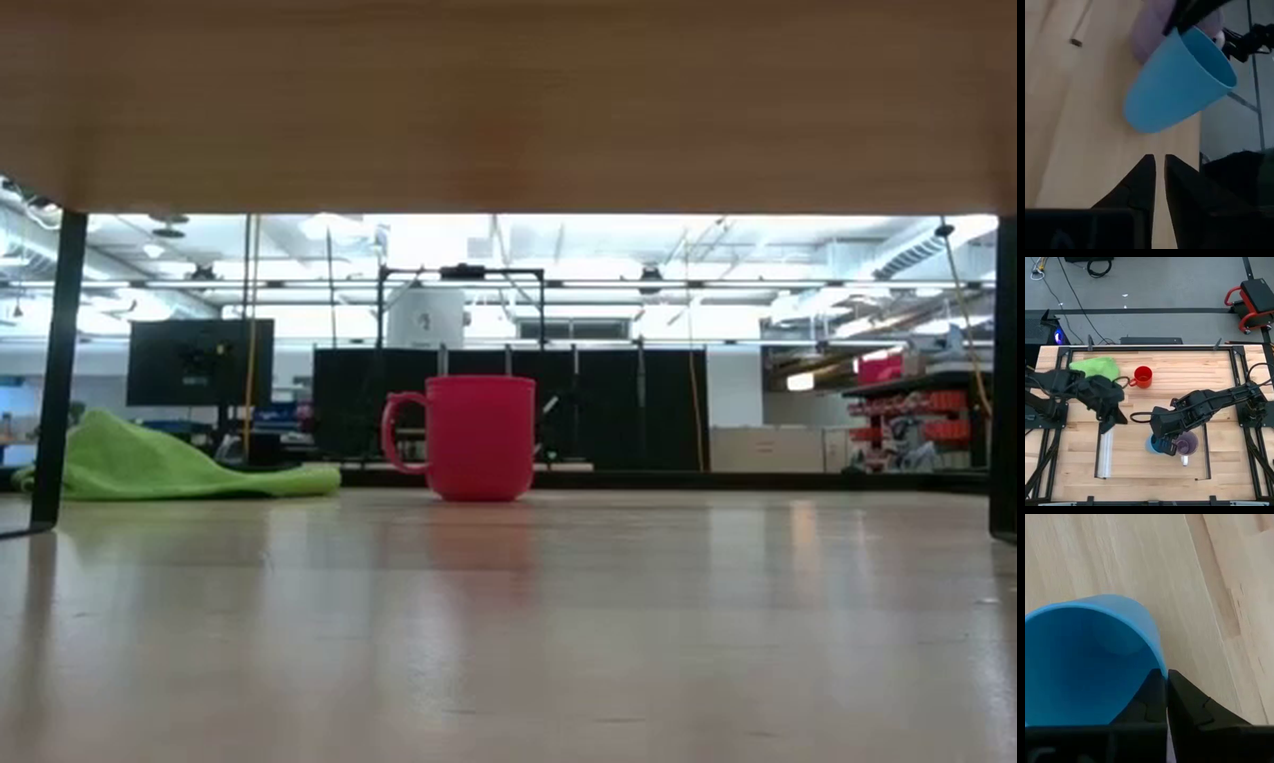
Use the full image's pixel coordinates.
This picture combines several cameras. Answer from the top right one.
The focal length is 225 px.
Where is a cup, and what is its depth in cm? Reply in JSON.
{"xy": [1176, 82], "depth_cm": 20.0}
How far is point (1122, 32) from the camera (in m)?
0.32
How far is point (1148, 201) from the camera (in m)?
0.06
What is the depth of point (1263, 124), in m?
2.20
